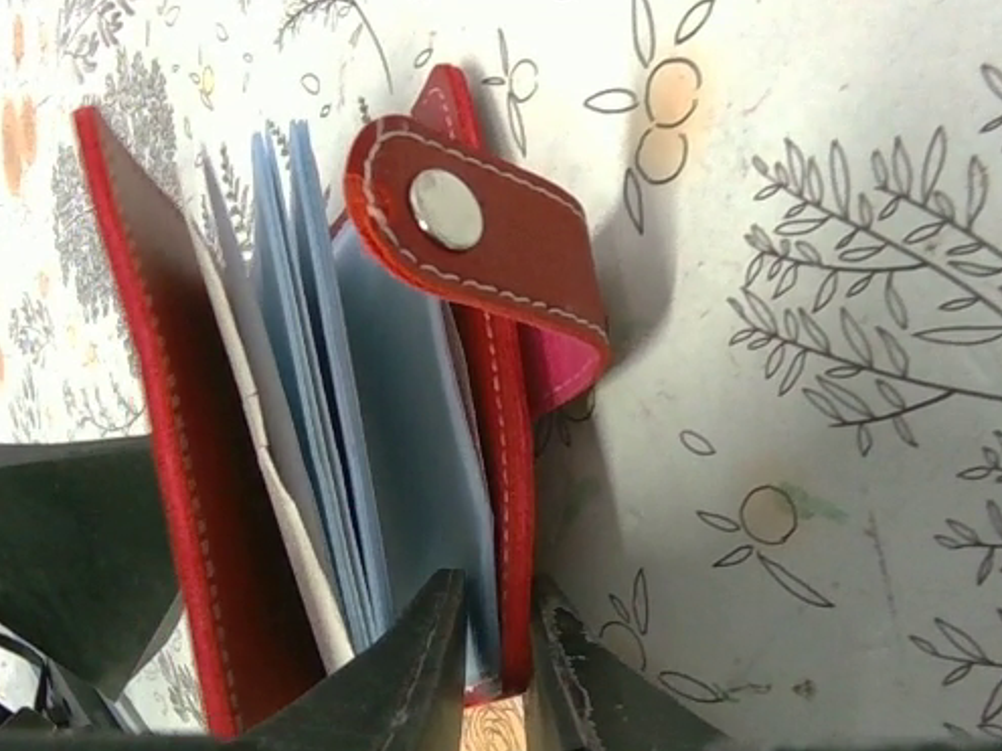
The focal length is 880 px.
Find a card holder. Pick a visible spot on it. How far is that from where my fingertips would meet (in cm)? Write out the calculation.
Where the fingertips would meet: at (493, 595), depth ≈ 14.9 cm
Card holder: at (349, 401), depth ≈ 12.7 cm
Ahead = object depth - fingertip depth = 12.7 - 14.9 = -2.2 cm
Right of the fingertips ≈ -2.1 cm
Down from the fingertips ≈ -3.1 cm
Distance = √(ahead² + right² + down²) = √((-2.2)² + (-2.1)² + (-3.1)²) = 4.3 cm
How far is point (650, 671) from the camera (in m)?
0.14
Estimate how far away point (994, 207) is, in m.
0.09
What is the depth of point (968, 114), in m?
0.09
